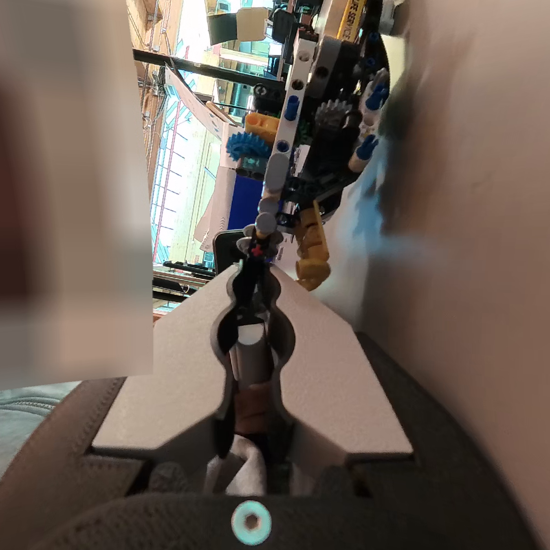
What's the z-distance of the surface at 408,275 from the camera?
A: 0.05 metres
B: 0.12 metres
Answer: B
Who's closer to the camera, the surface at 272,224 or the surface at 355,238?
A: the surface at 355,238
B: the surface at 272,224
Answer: B
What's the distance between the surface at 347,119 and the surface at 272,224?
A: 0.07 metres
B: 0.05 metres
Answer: B
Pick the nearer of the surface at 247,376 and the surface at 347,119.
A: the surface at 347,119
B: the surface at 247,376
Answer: A
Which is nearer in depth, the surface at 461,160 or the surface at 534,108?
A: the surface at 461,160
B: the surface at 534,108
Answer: B
